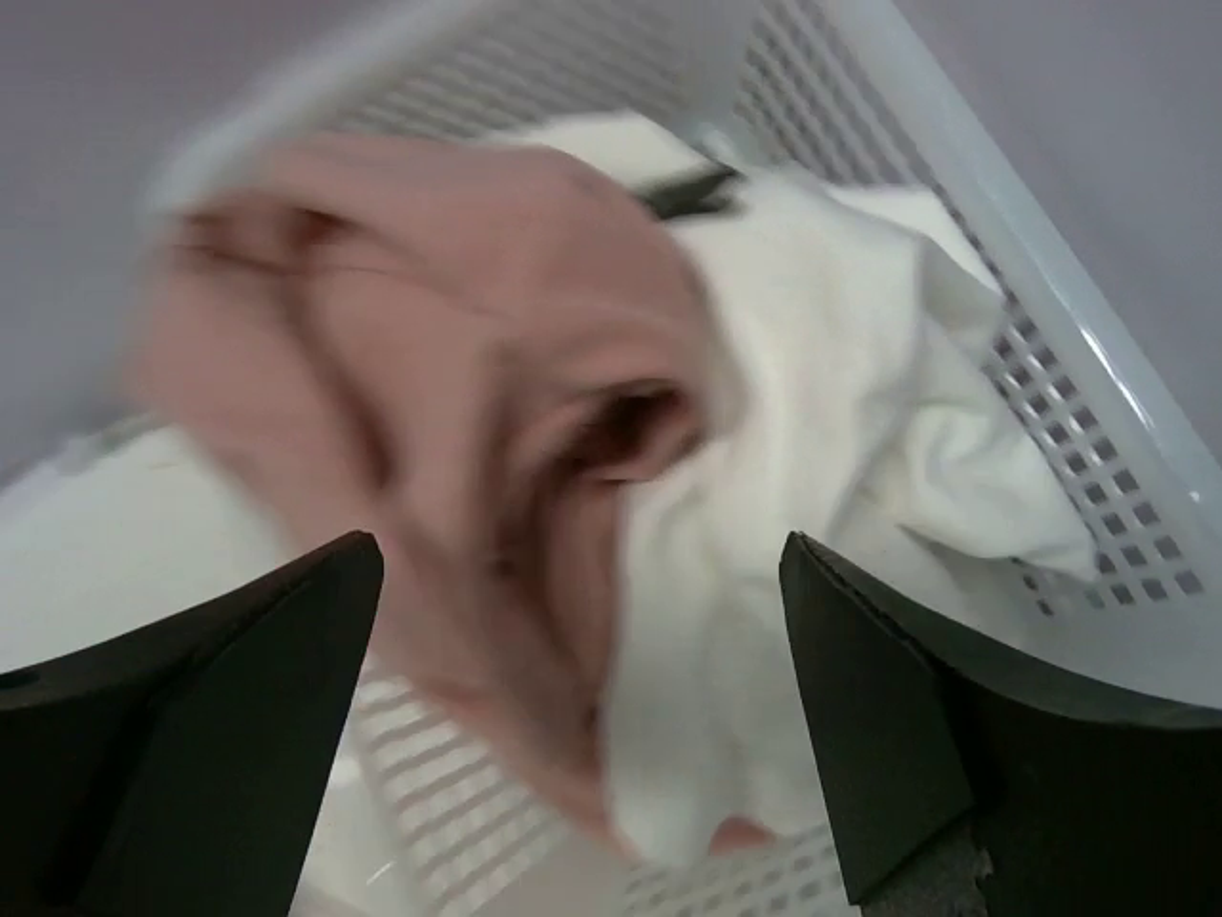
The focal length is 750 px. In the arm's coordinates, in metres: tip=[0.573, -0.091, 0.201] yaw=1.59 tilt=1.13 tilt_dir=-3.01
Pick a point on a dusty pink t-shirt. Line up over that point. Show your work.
Dusty pink t-shirt: at (440, 344)
Spot straight below the gripper: (639, 578)
Offset right in the picture ≈ -0.047 m
Offset up in the picture ≈ 0.059 m
Picture right, in the arm's axes = (cos(yaw), sin(yaw)) = (cos(1.59), sin(1.59)) = (-0.019, 1.000)
Picture up, in the arm's axes = (-sin(yaw), cos(yaw)) = (-1.000, -0.019)
Move = offset right · picture right + offset up · picture up = -0.047 · (-0.019, 1.000) + 0.059 · (-1.000, -0.019) = (-0.058, -0.048) m
New position = tip + move = (0.573, -0.091) + (-0.058, -0.048) = (0.515, -0.139) m
Length of the move = √((-0.058)² + (-0.048)²) = 0.075 m
Lined up already (within 0.02 m)? 0.075 ≥ 0.02, so no
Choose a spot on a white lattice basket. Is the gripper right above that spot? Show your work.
White lattice basket: at (1070, 383)
Spot straight below the gripper: (639, 578)
Offset right in the picture ≈ 0.125 m
Offset up in the picture ≈ 0.059 m
Picture right, in the arm's axes = (cos(yaw), sin(yaw)) = (cos(1.59), sin(1.59)) = (-0.019, 1.000)
Picture up, in the arm's axes = (-sin(yaw), cos(yaw)) = (-1.000, -0.019)
Move = offset right · picture right + offset up · picture up = 0.125 · (-0.019, 1.000) + 0.059 · (-1.000, -0.019) = (-0.061, 0.124) m
New position = tip + move = (0.573, -0.091) + (-0.061, 0.124) = (0.512, 0.033) m
Length of the move = √((-0.061)² + 0.124²) = 0.138 m
Lined up (within 0.02 m)? 0.138 ≥ 0.02, so no
